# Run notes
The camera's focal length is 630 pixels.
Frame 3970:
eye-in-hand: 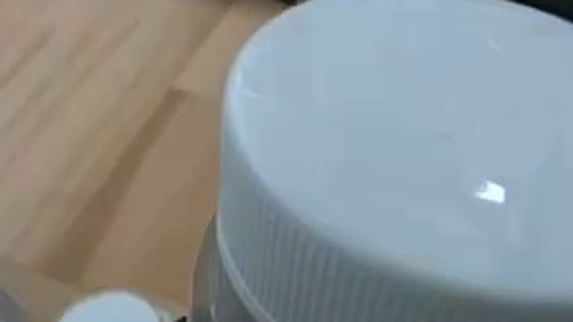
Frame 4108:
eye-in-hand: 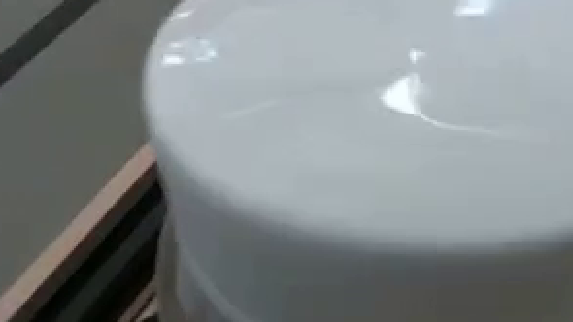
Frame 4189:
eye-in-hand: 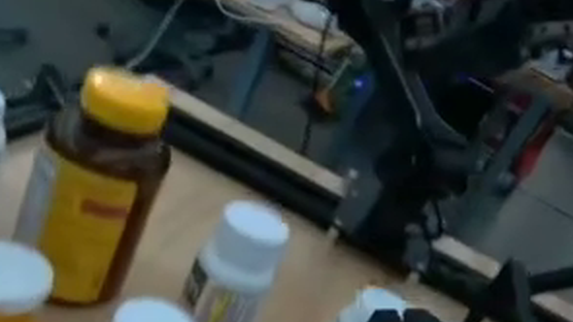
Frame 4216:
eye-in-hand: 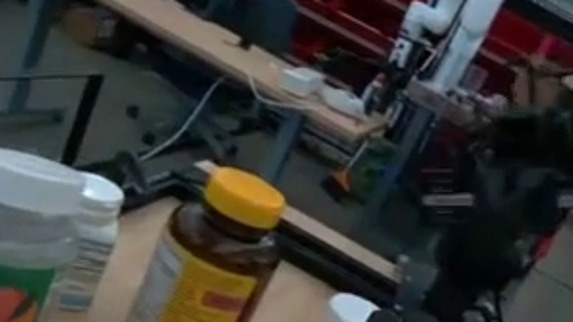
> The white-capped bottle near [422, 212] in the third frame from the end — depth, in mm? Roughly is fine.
That's 54 mm.
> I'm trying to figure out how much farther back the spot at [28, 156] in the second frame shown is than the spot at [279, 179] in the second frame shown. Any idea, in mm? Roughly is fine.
1380 mm farther.
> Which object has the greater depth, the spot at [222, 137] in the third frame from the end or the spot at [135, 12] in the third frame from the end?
It would be the spot at [135, 12] in the third frame from the end.
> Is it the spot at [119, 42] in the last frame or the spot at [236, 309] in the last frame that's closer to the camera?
I'd say the spot at [236, 309] in the last frame.
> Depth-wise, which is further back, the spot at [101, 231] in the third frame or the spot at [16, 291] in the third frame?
The more distant is the spot at [101, 231] in the third frame.
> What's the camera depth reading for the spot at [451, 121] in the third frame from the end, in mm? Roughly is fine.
It's about 60 mm away.
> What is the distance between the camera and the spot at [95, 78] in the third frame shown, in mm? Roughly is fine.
374 mm, roughly.
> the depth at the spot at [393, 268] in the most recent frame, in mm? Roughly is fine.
Close to 865 mm.
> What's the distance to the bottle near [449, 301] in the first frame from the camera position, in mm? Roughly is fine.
53 mm.
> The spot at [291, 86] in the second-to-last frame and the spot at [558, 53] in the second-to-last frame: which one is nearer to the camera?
Should be the spot at [558, 53] in the second-to-last frame.
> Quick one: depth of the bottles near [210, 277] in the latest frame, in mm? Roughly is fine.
Its depth is about 360 mm.
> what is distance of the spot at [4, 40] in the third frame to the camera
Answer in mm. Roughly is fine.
About 3003 mm.
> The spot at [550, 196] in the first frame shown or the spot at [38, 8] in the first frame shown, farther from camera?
The more distant is the spot at [38, 8] in the first frame shown.
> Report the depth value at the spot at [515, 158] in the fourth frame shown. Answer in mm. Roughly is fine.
It's roughly 562 mm from the lens.
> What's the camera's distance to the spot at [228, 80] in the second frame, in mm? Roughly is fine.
Close to 65 mm.
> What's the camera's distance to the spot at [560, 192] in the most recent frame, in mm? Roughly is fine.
Estimated at 512 mm.
